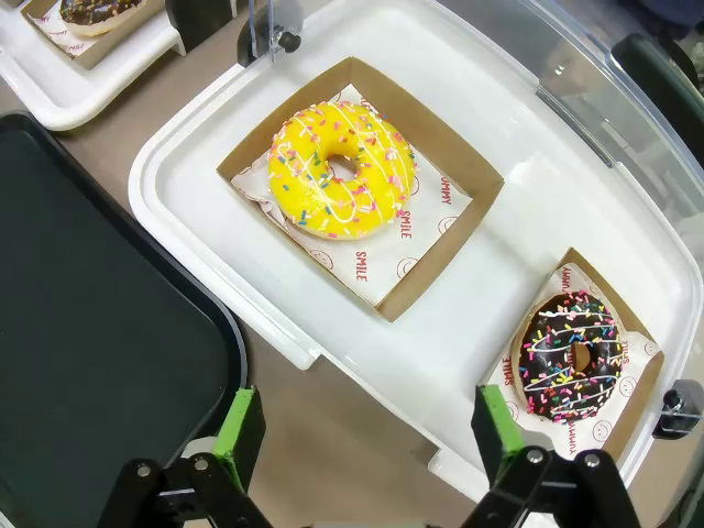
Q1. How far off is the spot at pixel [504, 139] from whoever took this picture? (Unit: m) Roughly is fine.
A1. ~0.30 meters

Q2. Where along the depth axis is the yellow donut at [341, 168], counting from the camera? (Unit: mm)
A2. ~258 millimeters

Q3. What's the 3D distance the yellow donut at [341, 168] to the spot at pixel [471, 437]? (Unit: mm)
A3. ~201 millimeters

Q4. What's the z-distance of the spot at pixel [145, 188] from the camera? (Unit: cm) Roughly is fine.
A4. ~23 centimeters

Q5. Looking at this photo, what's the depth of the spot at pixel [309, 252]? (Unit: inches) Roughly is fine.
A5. ~10 inches

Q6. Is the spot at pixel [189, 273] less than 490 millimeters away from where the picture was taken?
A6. Yep

